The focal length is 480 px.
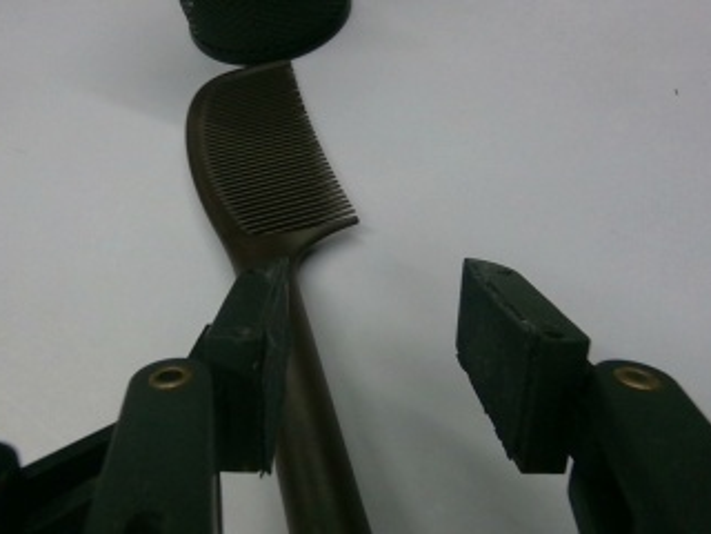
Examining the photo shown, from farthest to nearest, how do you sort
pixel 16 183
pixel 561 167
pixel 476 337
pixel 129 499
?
pixel 16 183 → pixel 561 167 → pixel 476 337 → pixel 129 499

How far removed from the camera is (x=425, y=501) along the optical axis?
0.13m

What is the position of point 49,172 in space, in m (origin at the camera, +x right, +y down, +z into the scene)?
(-0.131, -0.041, 0.201)

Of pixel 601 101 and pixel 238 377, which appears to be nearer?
pixel 238 377

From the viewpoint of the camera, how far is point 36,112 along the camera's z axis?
0.22 meters

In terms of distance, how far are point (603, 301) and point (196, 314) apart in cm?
13.0

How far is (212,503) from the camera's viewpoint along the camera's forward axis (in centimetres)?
4.7

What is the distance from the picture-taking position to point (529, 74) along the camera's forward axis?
0.671 ft

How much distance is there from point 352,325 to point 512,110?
4.38 inches

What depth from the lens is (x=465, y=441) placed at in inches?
5.27

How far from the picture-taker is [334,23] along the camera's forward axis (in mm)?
227

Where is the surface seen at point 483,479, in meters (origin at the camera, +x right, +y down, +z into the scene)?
(0.034, 0.056, 0.129)

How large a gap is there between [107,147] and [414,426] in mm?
172

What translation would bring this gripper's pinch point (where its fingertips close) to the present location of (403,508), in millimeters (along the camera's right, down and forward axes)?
(9, 57, 14)

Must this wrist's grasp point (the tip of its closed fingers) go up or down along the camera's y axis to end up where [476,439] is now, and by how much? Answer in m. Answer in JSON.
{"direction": "down", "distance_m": 0.041}

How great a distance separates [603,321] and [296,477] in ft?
0.34

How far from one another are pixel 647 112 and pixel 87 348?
0.22m

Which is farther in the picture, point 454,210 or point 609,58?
point 609,58

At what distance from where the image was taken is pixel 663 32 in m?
0.21

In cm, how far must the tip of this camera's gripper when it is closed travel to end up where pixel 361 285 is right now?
4.8

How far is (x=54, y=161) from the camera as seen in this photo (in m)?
0.20

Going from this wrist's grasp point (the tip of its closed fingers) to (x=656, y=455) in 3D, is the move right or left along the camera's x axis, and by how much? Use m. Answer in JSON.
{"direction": "right", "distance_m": 0.030}

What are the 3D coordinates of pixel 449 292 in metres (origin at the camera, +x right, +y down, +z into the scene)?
(0.030, 0.008, 0.157)

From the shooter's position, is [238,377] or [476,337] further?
[476,337]

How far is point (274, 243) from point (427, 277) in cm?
5.3

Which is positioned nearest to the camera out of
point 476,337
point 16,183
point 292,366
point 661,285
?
point 476,337

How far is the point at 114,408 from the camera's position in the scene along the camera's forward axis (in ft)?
0.48
